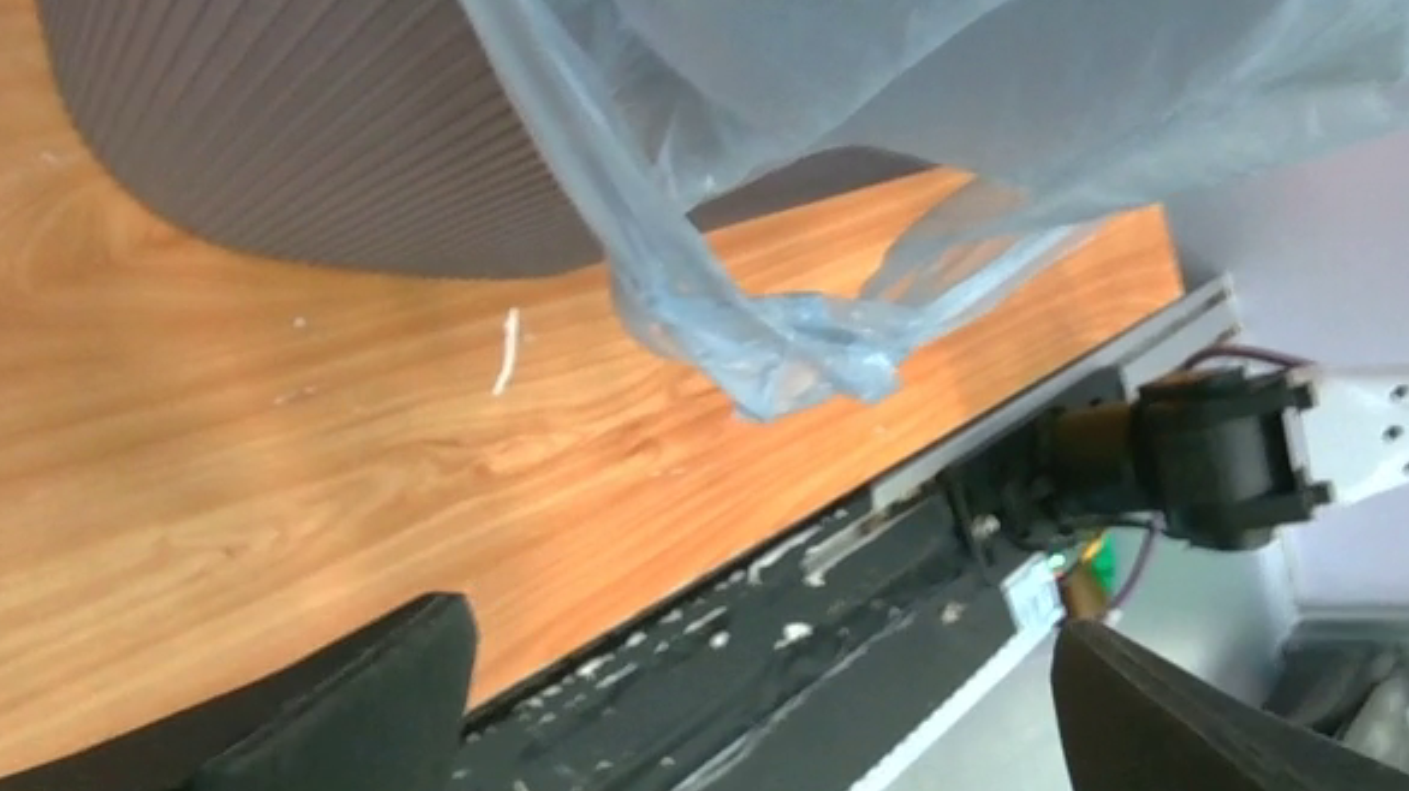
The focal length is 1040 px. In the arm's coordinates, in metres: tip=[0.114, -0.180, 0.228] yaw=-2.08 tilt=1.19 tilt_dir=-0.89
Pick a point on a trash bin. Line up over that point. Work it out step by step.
Trash bin: at (292, 116)
Where the gripper would land: (267, 644)
Offset right in the picture ≈ -0.040 m (measured parallel to the ground, though from here the point appears right of the landing spot)
Offset up in the picture ≈ 0.109 m
Picture right, in the arm's axes = (cos(yaw), sin(yaw)) = (cos(-2.08), sin(-2.08)) = (-0.487, -0.873)
Picture up, in the arm's axes = (-sin(yaw), cos(yaw)) = (0.873, -0.487)
Move = offset right × picture right + offset up × picture up = -0.040 × (-0.487, -0.873) + 0.109 × (0.873, -0.487) = (0.115, -0.018) m
Target = tip + move = (0.114, -0.180) + (0.115, -0.018) = (0.229, -0.198) m
Length of the move = √(0.115² + (-0.018)²) = 0.116 m
Already lined up (within 0.02 m)? 0.116 ≥ 0.02, so no
